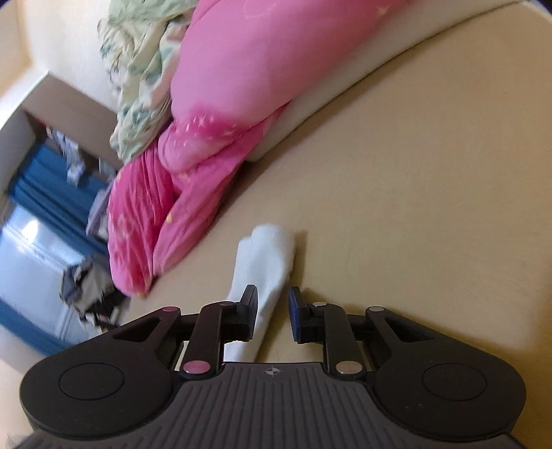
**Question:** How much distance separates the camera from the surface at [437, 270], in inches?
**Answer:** Maybe 3.8 in.

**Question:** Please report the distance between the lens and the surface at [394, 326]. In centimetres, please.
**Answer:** Around 7.7 cm.

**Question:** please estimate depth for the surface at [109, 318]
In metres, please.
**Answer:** Approximately 1.685 m.

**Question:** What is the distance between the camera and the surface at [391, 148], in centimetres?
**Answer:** I'd estimate 16.4 cm.

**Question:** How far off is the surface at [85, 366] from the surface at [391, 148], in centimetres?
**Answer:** Somewhere around 20.1 cm.

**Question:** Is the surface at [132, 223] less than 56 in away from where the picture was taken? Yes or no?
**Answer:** Yes

